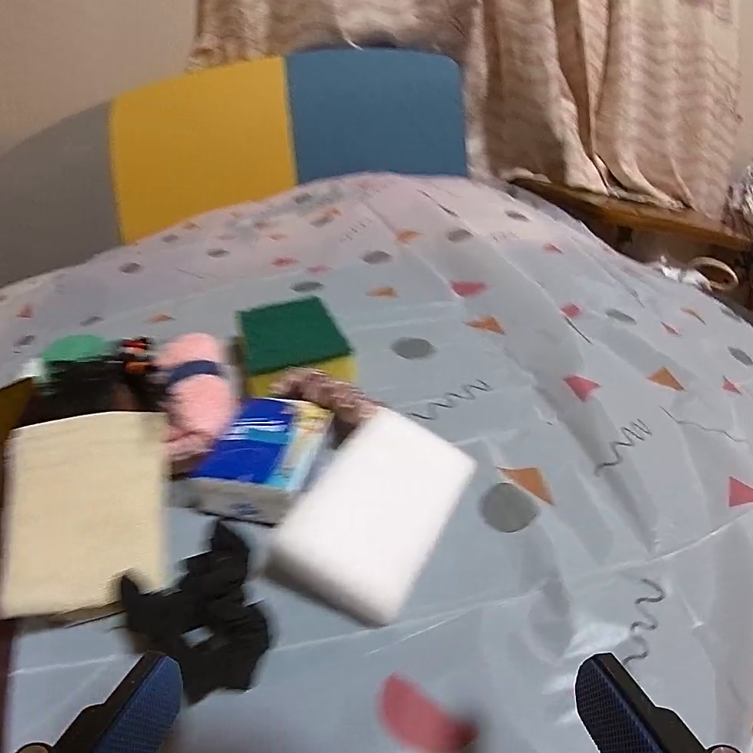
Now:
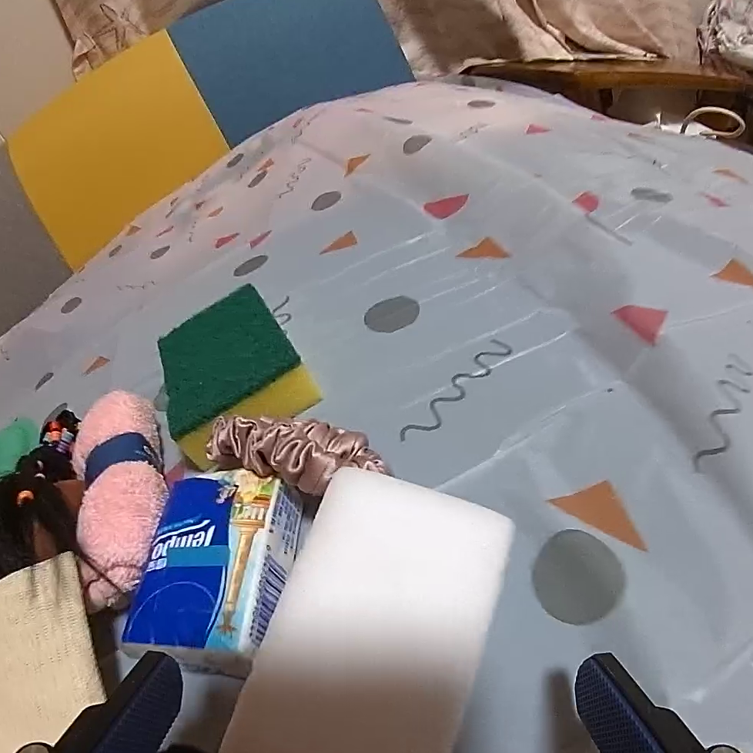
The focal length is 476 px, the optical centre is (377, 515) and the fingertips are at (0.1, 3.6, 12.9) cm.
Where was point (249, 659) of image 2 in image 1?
[292, 497]
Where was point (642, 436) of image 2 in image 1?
[564, 450]
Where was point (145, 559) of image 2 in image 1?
[220, 434]
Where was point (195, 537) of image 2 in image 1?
[268, 427]
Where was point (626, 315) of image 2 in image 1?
[570, 381]
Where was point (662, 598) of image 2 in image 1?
[559, 532]
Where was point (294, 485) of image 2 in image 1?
[339, 417]
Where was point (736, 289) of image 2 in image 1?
[660, 387]
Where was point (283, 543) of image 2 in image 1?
[327, 443]
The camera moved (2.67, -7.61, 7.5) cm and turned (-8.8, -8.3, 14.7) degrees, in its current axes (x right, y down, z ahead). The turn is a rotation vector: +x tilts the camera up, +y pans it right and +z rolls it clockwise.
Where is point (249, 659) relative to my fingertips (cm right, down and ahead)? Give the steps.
Match in image 1: (292, 497)
Lens distortion: small
Without the rotation = (292, 497) rotated by (8.8, 8.3, -14.7) degrees = (349, 438)
Disparity in y = 438 - 659 = -221 px
Pixels from centre = 438 - 515 = -77 px
Depth = (focal length * move down - pixels from centre * move ahead) / disparity = (476 * (-7.61) - (-77) * 7.5) / (-221) = (-3622.36 - (-577.5)) / (-221) = -3044.86 / (-221) = 13.8 cm
Right of the camera: about -3.9 cm
Down from the camera: about 4.4 cm
From the fingertips = (right, down, depth) - fingertips = (-3.9, 4.4, 13.8) - (0.1, 3.6, 12.9) = (-4.0, 0.8, 0.9) cm
Would closing now pinch that exact spot? maybe
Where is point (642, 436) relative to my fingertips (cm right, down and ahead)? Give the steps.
Match in image 1: (564, 450)
Lens distortion: large, but it has little effect on this depth
Without the rotation = (564, 450) rotated by (8.8, 8.3, -14.7) degrees = (623, 306)
Disparity in y = 306 - 436 = -130 px
Pixels from centre = 306 - 515 = -209 px
Depth = (focal length * move down - pixels from centre * move ahead) / disparity = (476 * (-7.61) - (-209) * 7.5) / (-130) = (-3622.36 - (-1567.5)) / (-130) = -2054.86 / (-130) = 15.8 cm
Right of the camera: about 10.0 cm
Down from the camera: about -3.0 cm
From the fingertips = (right, down, depth) - fingertips = (10.0, -3.0, 15.8) - (0.1, 3.6, 12.9) = (9.9, -6.6, 2.9) cm
Would closing now pinch that exact spot? no
